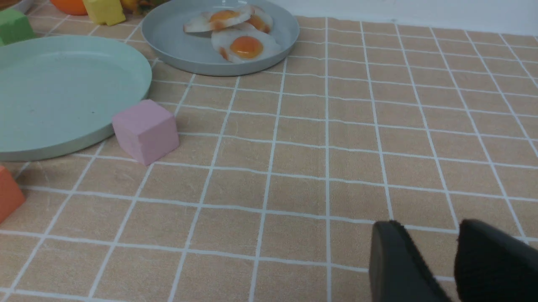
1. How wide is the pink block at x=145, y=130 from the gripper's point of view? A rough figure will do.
About 5 cm, judging by the image.
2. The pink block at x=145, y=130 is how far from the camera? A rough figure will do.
I'd estimate 29 cm.
